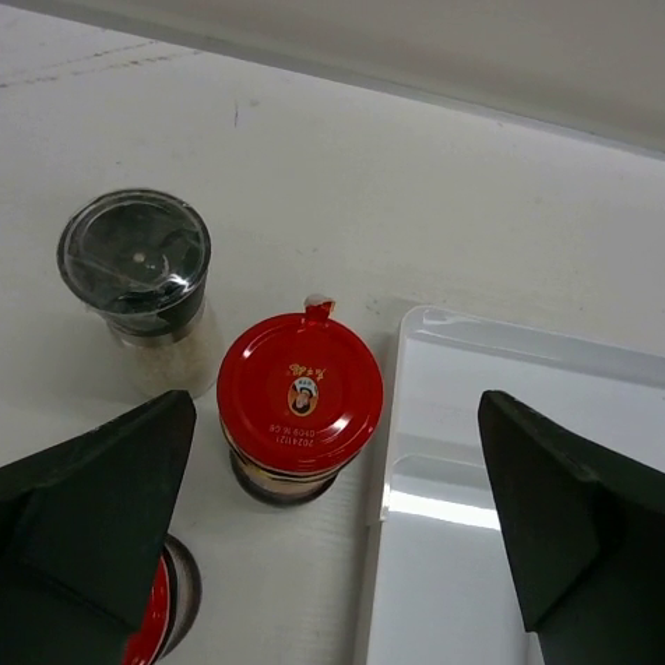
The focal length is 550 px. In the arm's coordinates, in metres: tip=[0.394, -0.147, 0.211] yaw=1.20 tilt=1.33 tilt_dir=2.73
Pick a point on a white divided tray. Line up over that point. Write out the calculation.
White divided tray: pixel (440, 611)
Spot straight below the gripper: (307, 458)
Error right in the image ≈ 0.096 m
Error up in the image ≈ -0.054 m
Image right, in the arm's axes = (cos(yaw), sin(yaw)) = (cos(1.20), sin(1.20)) = (0.362, 0.932)
Image up, in the arm's axes = (-sin(yaw), cos(yaw)) = (-0.932, 0.362)
Move = error right × image right + error up × image up = 0.096 × (0.362, 0.932) + (-0.054) × (-0.932, 0.362) = (0.085, 0.070) m
Goal = tip + move = (0.394, -0.147) + (0.085, 0.070) = (0.479, -0.077) m
Length of the move = √(0.085² + 0.070²) = 0.110 m
Lined up before moving (within 0.02 m)? 0.110 ≥ 0.02, so no
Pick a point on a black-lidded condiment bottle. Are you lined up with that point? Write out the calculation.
Black-lidded condiment bottle: pixel (133, 250)
Spot straight below the gripper: (307, 458)
Error right in the image ≈ -0.076 m
Error up in the image ≈ 0.083 m
Image right, in the arm's axes = (cos(yaw), sin(yaw)) = (cos(1.20), sin(1.20)) = (0.362, 0.932)
Image up, in the arm's axes = (-sin(yaw), cos(yaw)) = (-0.932, 0.362)
Move = error right × image right + error up × image up = -0.076 × (0.362, 0.932) + 0.083 × (-0.932, 0.362) = (-0.105, -0.041) m
Goal = tip + move = (0.394, -0.147) + (-0.105, -0.041) = (0.289, -0.188) m
Length of the move = √((-0.105)² + (-0.041)²) = 0.113 m
Lined up (within 0.02 m)? 0.113 ≥ 0.02, so no
